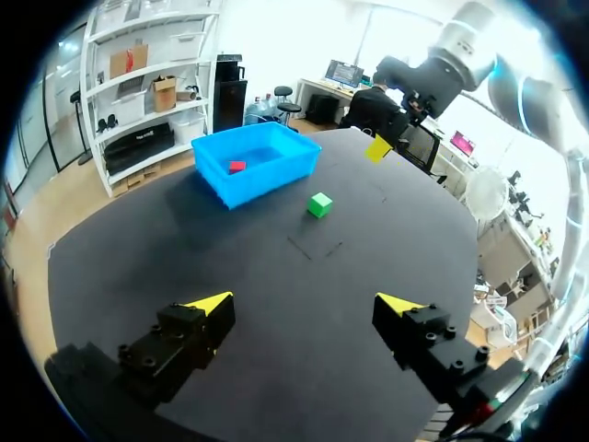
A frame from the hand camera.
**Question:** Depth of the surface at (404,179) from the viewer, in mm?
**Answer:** 566 mm

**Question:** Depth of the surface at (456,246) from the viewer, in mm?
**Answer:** 400 mm

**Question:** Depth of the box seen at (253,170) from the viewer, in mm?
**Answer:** 292 mm

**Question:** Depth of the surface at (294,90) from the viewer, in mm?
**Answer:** 2256 mm

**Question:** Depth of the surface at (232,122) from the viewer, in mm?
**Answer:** 1760 mm

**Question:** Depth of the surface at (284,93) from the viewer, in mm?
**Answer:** 2004 mm

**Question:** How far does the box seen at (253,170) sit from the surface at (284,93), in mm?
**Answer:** 2318 mm

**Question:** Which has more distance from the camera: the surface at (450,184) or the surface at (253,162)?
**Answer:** The surface at (450,184)

